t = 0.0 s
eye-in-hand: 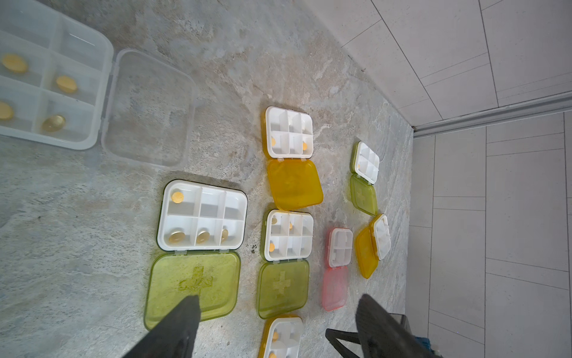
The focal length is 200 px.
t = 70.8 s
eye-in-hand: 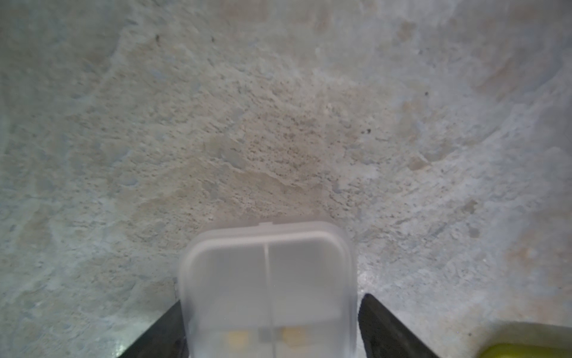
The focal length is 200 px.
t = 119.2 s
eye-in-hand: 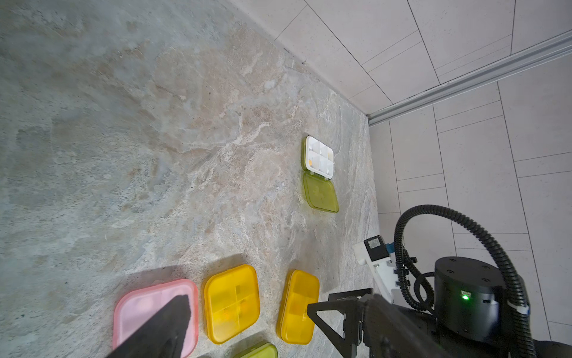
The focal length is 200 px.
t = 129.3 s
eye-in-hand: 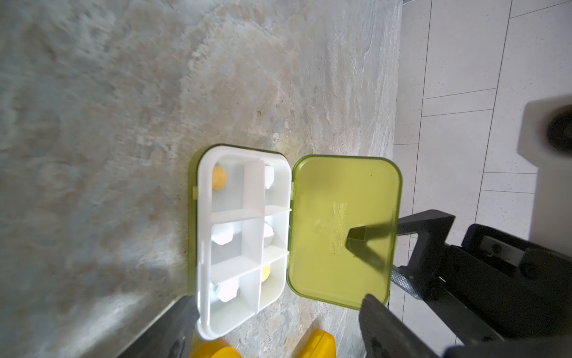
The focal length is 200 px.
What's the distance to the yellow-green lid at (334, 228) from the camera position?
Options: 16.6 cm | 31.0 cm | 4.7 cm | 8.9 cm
16.6 cm
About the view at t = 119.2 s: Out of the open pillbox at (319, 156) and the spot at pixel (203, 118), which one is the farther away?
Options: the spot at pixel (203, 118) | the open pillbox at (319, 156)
the open pillbox at (319, 156)
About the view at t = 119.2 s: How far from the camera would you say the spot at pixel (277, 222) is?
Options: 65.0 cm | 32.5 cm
32.5 cm
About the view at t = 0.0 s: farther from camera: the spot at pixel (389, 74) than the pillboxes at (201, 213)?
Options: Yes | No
Yes
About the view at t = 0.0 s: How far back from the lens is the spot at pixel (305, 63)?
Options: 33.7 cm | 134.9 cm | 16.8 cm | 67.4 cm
33.7 cm
